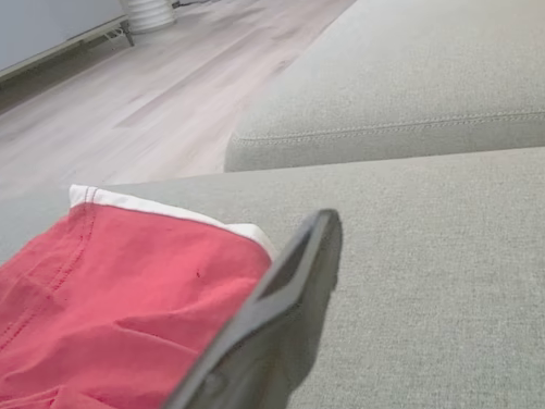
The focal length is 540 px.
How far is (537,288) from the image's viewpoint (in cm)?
26.2

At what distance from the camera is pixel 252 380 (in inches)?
2.97

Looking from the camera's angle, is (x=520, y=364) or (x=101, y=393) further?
(x=101, y=393)

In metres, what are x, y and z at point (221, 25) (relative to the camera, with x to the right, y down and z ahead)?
(-0.283, -1.035, 3.277)

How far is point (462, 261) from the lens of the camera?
302 millimetres

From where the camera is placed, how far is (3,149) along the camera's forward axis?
7.176 ft

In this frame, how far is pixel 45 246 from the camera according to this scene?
1.179ft

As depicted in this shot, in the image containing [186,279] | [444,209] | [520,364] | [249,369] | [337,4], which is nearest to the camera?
[249,369]

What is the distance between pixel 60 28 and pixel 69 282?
9.266ft

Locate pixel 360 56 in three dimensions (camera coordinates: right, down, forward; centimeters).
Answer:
(12.4, -21.8, 78.0)

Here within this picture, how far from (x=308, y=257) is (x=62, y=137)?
7.090ft

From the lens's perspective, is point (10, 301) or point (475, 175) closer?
point (10, 301)

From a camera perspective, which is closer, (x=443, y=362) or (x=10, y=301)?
(x=443, y=362)

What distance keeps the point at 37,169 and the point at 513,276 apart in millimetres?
1829

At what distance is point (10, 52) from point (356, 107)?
7.781ft

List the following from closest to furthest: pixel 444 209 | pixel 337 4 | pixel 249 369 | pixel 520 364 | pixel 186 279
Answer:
pixel 249 369
pixel 520 364
pixel 186 279
pixel 444 209
pixel 337 4

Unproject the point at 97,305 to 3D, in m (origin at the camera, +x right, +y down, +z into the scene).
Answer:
(-0.088, 0.053, 0.324)

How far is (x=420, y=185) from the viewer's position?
40.5 cm

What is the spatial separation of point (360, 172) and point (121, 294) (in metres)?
0.22

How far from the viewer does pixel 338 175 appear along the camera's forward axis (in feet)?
1.55

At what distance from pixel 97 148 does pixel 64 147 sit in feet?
0.55

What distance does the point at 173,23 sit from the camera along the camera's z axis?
3677 mm

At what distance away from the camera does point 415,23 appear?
85.2cm
